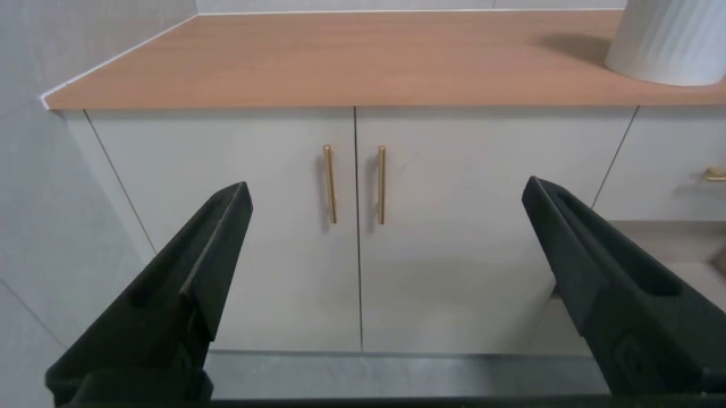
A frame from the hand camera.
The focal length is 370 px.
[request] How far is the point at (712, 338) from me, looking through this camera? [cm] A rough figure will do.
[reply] Approximately 6 cm.
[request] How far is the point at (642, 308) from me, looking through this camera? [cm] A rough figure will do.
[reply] Approximately 7 cm.
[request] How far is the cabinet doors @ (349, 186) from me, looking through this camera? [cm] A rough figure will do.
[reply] Approximately 62 cm.
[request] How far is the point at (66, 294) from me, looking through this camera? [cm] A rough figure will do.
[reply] Approximately 57 cm.
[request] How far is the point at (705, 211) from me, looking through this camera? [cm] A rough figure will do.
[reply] Approximately 64 cm.
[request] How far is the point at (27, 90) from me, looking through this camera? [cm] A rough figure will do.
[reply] Approximately 50 cm.
